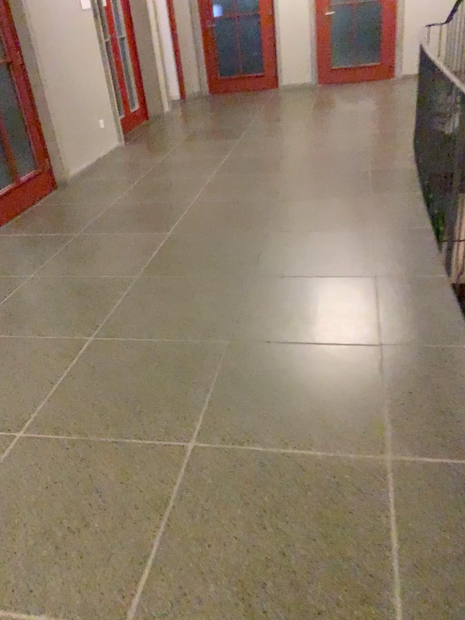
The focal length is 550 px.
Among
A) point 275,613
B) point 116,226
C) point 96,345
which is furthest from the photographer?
point 116,226

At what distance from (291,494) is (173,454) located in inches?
17.6

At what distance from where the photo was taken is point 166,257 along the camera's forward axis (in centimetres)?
348

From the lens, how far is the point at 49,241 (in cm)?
396

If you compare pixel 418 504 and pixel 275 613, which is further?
pixel 418 504

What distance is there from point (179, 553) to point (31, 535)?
48 cm

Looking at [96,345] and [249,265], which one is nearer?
[96,345]

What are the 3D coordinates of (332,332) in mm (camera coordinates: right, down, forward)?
(459, 105, 2539)

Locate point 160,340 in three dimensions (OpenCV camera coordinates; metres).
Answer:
(-0.34, 0.15, 2.64)

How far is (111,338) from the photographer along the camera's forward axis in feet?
8.86

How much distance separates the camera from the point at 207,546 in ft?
5.31

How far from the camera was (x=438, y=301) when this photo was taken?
2.68 meters

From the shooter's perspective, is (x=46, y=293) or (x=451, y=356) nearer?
(x=451, y=356)

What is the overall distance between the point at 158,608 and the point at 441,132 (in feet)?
8.54

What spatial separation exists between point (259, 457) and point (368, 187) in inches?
116

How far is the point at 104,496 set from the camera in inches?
71.7

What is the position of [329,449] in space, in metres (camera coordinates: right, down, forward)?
(0.33, 0.48, 1.90)

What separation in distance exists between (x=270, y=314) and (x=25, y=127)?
2.96 metres

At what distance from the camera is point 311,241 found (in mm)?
3449

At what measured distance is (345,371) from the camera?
2278mm

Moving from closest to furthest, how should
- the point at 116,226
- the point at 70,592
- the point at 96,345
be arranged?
the point at 70,592
the point at 96,345
the point at 116,226

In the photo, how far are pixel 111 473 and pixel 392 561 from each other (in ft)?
3.12

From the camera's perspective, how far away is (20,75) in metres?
4.38
